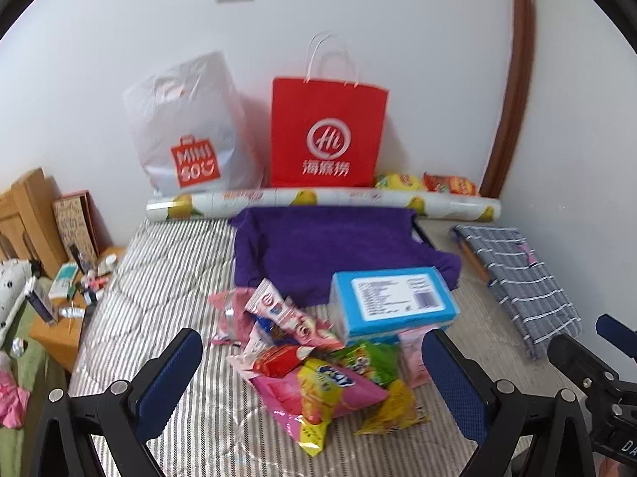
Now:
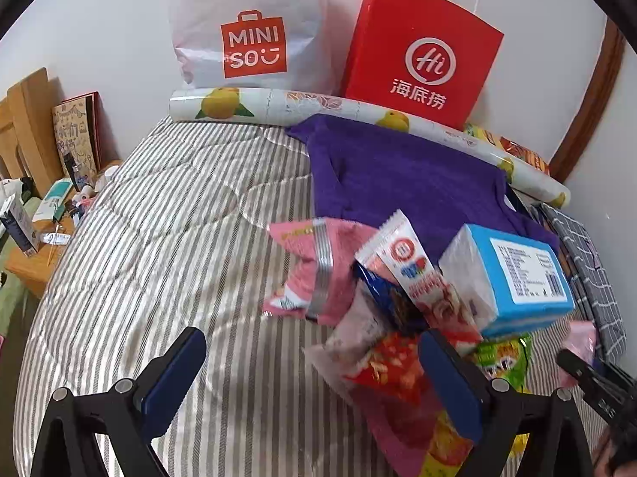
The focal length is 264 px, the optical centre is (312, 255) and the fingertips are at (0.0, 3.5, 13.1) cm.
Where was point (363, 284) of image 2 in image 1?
[256, 321]
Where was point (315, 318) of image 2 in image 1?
[238, 344]
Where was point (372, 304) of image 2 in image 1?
[262, 332]
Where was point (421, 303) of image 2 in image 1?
[288, 328]
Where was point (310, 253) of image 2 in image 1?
[224, 308]
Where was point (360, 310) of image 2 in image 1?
[252, 335]
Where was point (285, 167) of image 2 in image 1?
[226, 252]
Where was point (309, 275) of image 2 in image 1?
[225, 320]
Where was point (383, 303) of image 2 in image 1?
[266, 330]
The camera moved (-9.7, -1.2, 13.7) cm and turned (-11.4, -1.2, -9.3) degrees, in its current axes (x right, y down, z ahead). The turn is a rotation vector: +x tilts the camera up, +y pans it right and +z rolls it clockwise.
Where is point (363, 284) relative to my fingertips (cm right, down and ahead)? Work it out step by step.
Match in image 1: (256, 321)
Lens distortion: small
Corrected for the turn = (256, 321) rotated by (11.4, 1.2, 9.3) degrees = (258, 258)
Disparity in x = 258 - 363 = -105 px
Pixels from centre = 258 - 312 = -54 px
Depth = (focal length * move right - pixels from centre * move ahead) / disparity = (264 * (-9.7) - (-54) * 13.7) / (-105) = (-2560.8 - (-739.8)) / (-105) = -1821 / (-105) = 17.3 cm
Right of the camera = (x - centre x) * depth / focal length = (363 - 312) * 17.3 / 264 = 3.3 cm
Down from the camera = (y - centre y) * depth / focal length = (284 - 255) * 17.3 / 264 = 1.9 cm
Offset = (right, down, depth) - fingertips = (3.3, 1.9, 17.3) - (0.0, 3.5, 13.1) = (3.3, -1.6, 4.2) cm
Between the fingers? no
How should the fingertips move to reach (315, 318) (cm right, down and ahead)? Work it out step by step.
Match in image 1: (238, 344)
Lens distortion: too large to triangulate
Depth by eye: about 17.5 cm
Right of the camera = (x - centre x) * depth / focal length = (315 - 312) * 17.5 / 264 = 0.2 cm
Down from the camera = (y - centre y) * depth / focal length = (318 - 255) * 17.5 / 264 = 4.2 cm
Offset = (right, down, depth) - fingertips = (0.2, 4.2, 17.5) - (0.0, 3.5, 13.1) = (0.2, 0.7, 4.4) cm
Between the fingers? no
